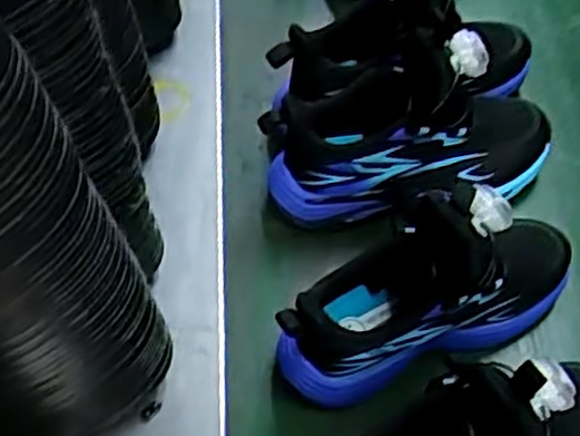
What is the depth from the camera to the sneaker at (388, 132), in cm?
54.8
